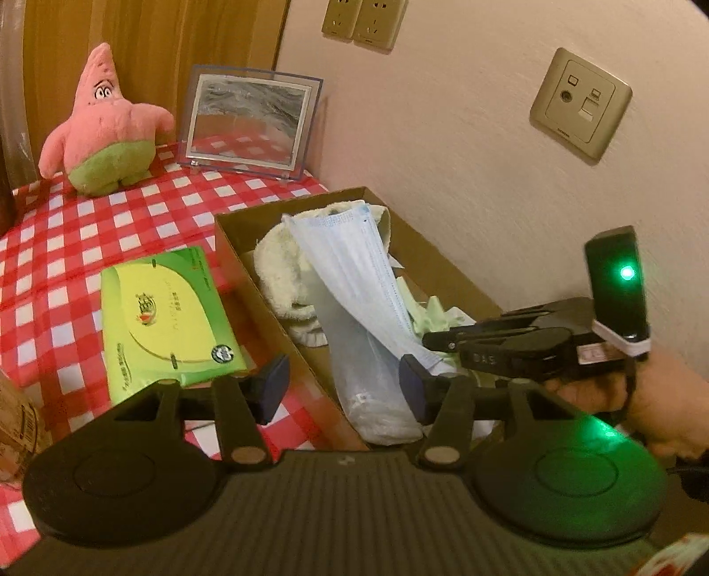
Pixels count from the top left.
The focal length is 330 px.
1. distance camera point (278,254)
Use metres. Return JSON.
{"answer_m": 0.316}
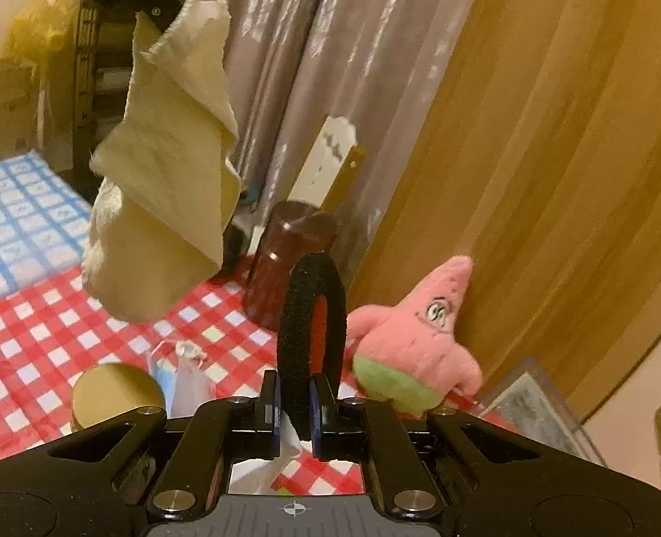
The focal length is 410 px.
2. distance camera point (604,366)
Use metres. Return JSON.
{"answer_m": 0.561}
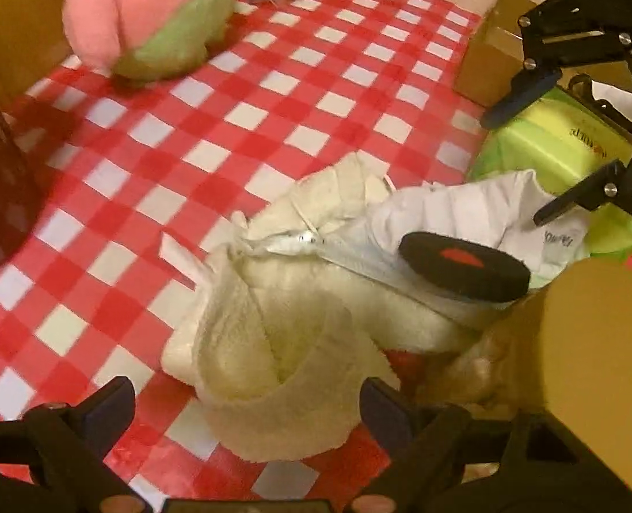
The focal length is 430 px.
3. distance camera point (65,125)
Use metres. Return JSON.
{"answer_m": 0.317}
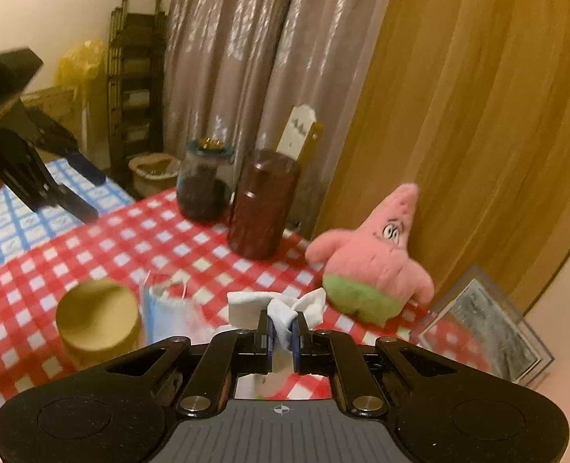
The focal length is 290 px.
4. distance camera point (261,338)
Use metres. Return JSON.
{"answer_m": 0.101}
